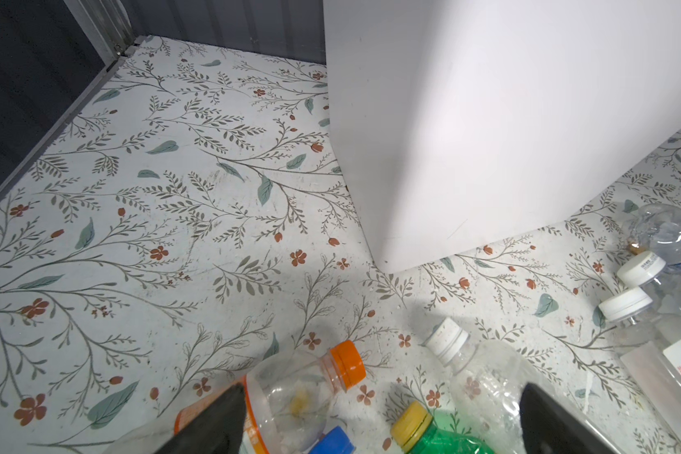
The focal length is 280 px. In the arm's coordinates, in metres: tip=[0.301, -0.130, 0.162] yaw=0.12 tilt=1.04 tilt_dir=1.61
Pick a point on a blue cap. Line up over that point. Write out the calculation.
Blue cap: at (333, 450)
Spot straight below the gripper: (352, 421)
Offset right in the picture ~ -0.014 m
Offset up in the picture ~ -0.016 m
Picture right, in the arm's axes = (cos(yaw), sin(yaw)) = (cos(0.12), sin(0.12)) = (0.993, 0.120)
Picture up, in the arm's axes = (-sin(yaw), cos(yaw)) = (-0.120, 0.993)
Move = offset right * picture right + offset up * picture up = -0.014 * (0.993, 0.120) + (-0.016) * (-0.120, 0.993) = (-0.012, -0.018) m
Goal = tip + move = (0.301, -0.130) + (-0.012, -0.018) = (0.289, -0.148) m
Length of the move = sqrt((-0.012)**2 + (-0.018)**2) = 0.022 m
Lined up before the move (within 0.02 m)? 0.022 >= 0.02, so no
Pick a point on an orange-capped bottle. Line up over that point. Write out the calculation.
Orange-capped bottle: at (294, 384)
Spot straight below the gripper: (352, 421)
Offset right in the picture ~ -0.041 m
Offset up in the picture ~ 0.018 m
Picture right, in the arm's axes = (cos(yaw), sin(yaw)) = (cos(0.12), sin(0.12)) = (0.993, 0.120)
Picture up, in the arm's axes = (-sin(yaw), cos(yaw)) = (-0.120, 0.993)
Move = offset right * picture right + offset up * picture up = -0.041 * (0.993, 0.120) + 0.018 * (-0.120, 0.993) = (-0.043, 0.013) m
Goal = tip + move = (0.301, -0.130) + (-0.043, 0.013) = (0.258, -0.117) m
Length of the move = sqrt((-0.043)**2 + 0.013**2) = 0.045 m
Lined up before the move (within 0.02 m)? 0.045 >= 0.02, so no
